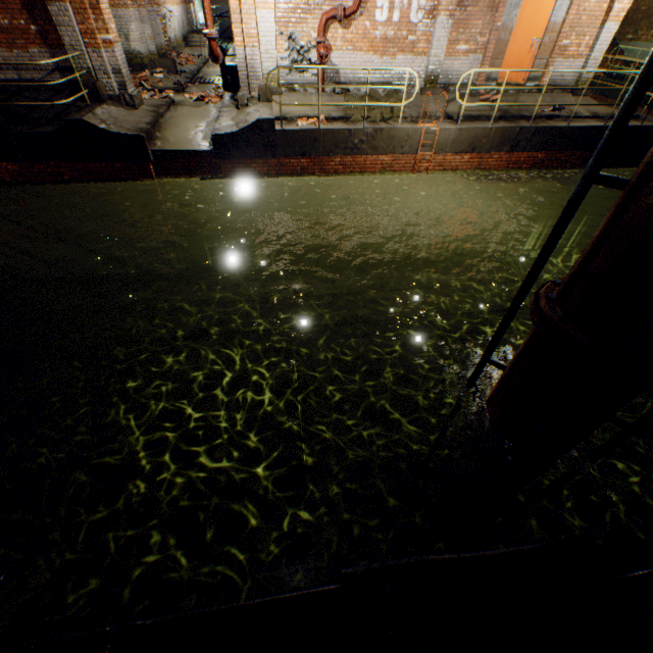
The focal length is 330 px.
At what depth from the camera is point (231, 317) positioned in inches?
424

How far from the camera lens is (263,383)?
366 inches

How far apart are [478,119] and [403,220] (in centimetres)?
358

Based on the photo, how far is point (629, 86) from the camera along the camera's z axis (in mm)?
15883

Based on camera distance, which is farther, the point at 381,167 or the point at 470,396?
the point at 381,167

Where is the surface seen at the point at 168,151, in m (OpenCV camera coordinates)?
(-4.25, -4.72, 8.80)

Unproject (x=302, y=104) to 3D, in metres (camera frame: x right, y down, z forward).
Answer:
(-0.62, -5.72, 8.41)

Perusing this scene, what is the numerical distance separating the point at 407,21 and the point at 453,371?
33.2 feet

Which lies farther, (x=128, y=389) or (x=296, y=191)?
(x=296, y=191)

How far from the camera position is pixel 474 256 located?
492 inches

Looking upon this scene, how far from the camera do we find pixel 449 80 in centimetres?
1044

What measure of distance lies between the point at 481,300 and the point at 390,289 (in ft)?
10.9

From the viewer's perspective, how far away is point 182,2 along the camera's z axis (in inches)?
790

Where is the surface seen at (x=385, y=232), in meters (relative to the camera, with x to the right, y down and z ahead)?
(2.05, -3.29, 11.38)

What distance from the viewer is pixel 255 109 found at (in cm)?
927

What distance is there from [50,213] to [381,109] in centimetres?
998

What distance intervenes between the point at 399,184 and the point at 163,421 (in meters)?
9.67

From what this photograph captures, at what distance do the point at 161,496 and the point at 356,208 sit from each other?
9455 mm

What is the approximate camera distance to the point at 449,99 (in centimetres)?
1047

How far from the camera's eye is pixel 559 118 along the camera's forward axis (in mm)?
10359

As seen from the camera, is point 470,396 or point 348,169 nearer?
point 470,396
